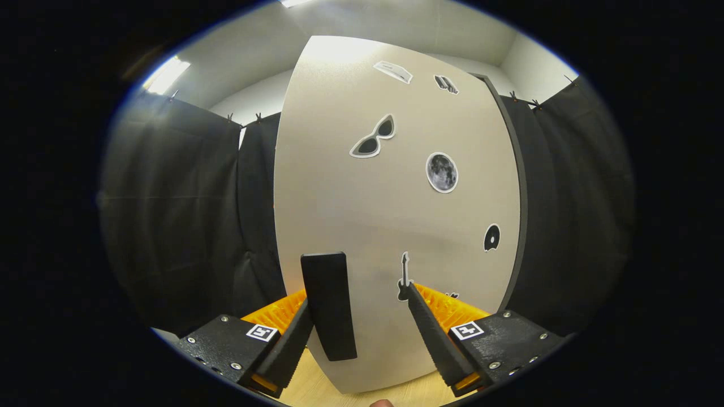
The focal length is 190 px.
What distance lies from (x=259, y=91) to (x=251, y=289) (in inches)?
63.29

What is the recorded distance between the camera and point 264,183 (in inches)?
32.92

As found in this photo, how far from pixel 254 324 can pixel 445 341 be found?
0.332 feet

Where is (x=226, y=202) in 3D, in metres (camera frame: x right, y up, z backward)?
(-0.759, 0.055, -0.787)

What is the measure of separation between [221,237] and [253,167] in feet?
1.531

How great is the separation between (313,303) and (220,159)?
1.071 m

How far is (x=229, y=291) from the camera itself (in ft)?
2.230

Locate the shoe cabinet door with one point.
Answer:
(390, 226)

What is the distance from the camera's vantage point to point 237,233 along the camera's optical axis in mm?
813

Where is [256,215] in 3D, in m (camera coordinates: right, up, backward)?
(-0.571, -0.025, -0.832)

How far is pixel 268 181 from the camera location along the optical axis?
0.835 metres

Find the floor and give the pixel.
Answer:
(317, 390)

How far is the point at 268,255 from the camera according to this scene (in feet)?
2.707

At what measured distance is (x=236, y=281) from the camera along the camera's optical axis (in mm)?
735

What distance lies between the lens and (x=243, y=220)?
0.833 metres

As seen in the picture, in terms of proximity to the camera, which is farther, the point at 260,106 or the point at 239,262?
the point at 260,106

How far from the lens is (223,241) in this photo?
0.730m
